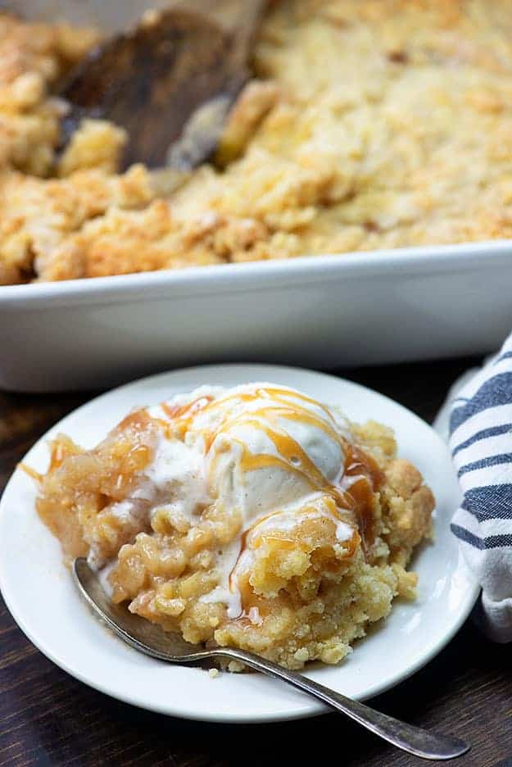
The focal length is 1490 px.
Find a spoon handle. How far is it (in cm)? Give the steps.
Location: (360, 712)
Edge pixels: (220, 648), (461, 754)
Span in pixels = sqrt((461 - 220)**2 + (754 - 648)**2) = 263 px
Actual span ~ 8.3 cm
Depth = focal length * actual span / span in pixels = 1490 * 8.3 / 263 = 47.0 cm
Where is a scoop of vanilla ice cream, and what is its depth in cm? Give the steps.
Location: (247, 460)
Edge pixels: (156, 491), (347, 425)
Span in pixels = sqrt((347 - 156)**2 + (491 - 425)**2) = 202 px
Actual span ~ 7.3 cm
Depth = focal length * actual span / span in pixels = 1490 * 7.3 / 202 = 53.8 cm
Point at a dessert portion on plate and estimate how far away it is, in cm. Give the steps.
Location: (243, 520)
Edge pixels: (40, 487), (427, 537)
Span in pixels = sqrt((427 - 40)**2 + (537 - 487)**2) = 390 px
Actual span ~ 13.9 cm
Depth = focal length * actual span / span in pixels = 1490 * 13.9 / 390 = 53.1 cm
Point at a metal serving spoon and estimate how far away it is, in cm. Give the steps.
Location: (197, 652)
Edge pixels: (76, 583), (459, 754)
Span in pixels = sqrt((459 - 76)**2 + (754 - 583)**2) = 419 px
Actual span ~ 14.1 cm
Depth = focal length * actual span / span in pixels = 1490 * 14.1 / 419 = 50.1 cm
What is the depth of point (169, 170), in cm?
71.4
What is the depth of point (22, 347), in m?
0.629
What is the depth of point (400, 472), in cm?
55.8
